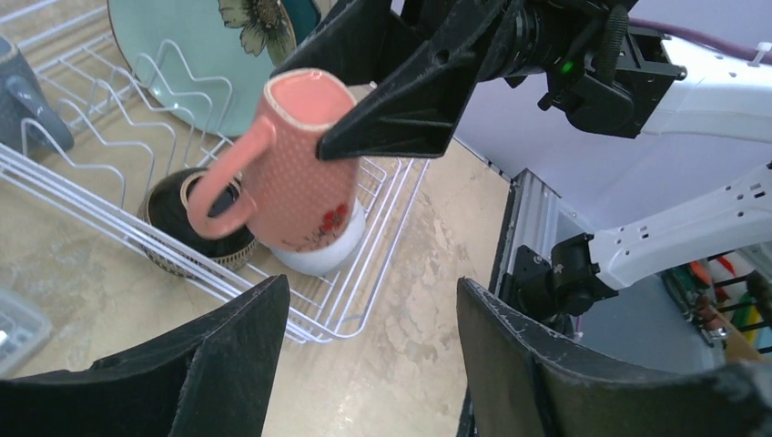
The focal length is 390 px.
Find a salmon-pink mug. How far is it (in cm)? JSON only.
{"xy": [293, 207], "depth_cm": 23.4}
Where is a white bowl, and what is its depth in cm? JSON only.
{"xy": [322, 261], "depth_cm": 40.3}
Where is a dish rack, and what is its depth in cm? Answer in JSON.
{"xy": [97, 96], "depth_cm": 42.4}
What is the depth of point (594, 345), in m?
0.645
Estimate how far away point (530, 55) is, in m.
0.268
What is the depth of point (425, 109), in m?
0.225
